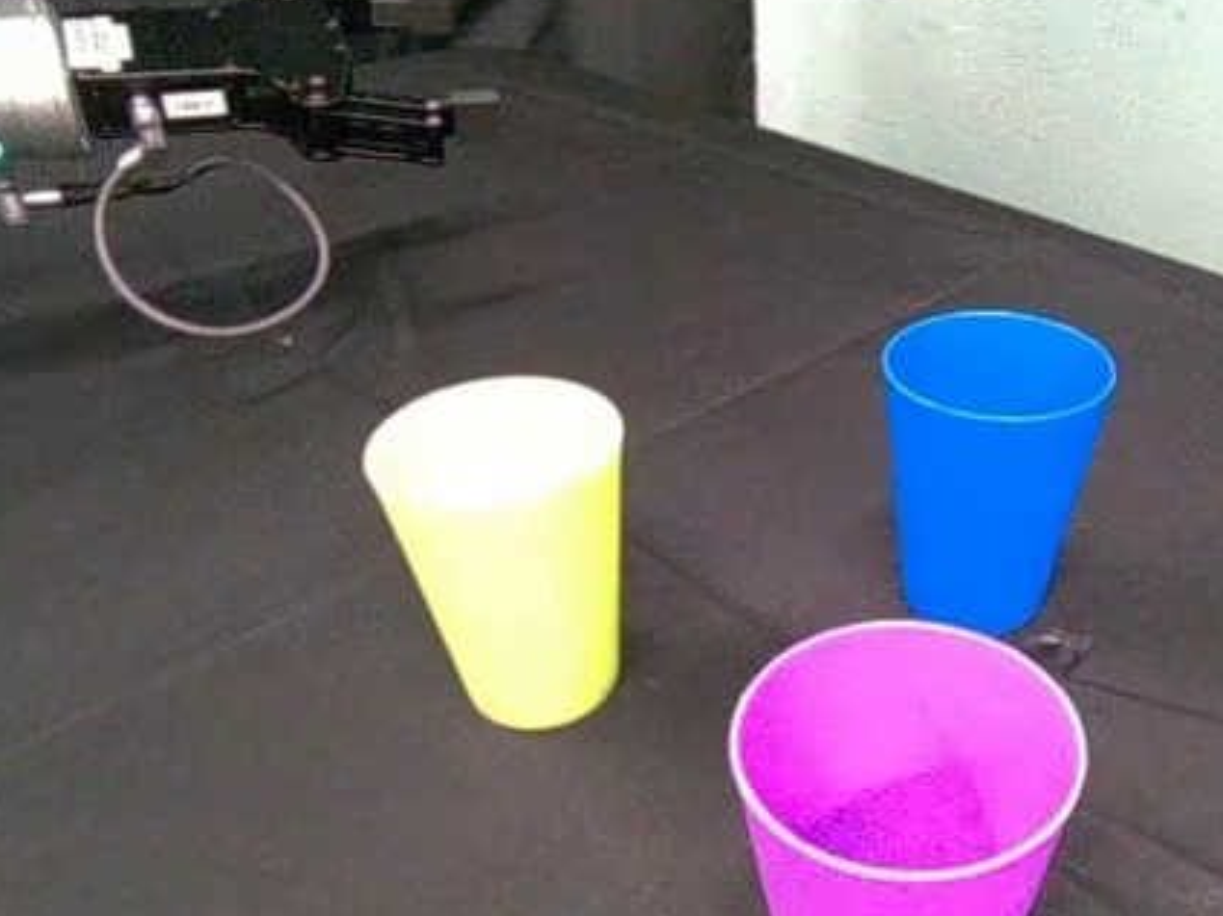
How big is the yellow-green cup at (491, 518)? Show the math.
True size ≈ 9.2 cm
Opposite edges: (487, 714), (495, 379)
Size in the image = √((495 - 487)² + (714 - 379)²) = 335 px
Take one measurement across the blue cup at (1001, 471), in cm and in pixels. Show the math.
True size ≈ 5.6 cm
Opposite edges: (892, 440), (1080, 495)
Size in the image = √((1080 - 892)² + (495 - 440)²) = 196 px
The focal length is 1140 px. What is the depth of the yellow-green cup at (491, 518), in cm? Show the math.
Distance from the camera = focal length · true size / size in the image = 1140 · 9.2 / 335 = 31.3 cm
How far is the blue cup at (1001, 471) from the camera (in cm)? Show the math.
Distance from the camera = focal length · true size / size in the image = 1140 · 5.6 / 196 = 32.6 cm
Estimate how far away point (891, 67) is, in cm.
98.7
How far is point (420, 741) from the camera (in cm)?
32.0
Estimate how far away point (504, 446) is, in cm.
31.1
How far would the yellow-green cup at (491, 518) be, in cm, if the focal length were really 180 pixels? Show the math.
Distance from the camera = focal length · true size / size in the image = 180 · 9.2 / 335 = 4.9 cm
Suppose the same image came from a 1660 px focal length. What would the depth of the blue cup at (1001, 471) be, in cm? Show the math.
Distance from the camera = focal length · true size / size in the image = 1660 · 5.6 / 196 = 47.4 cm
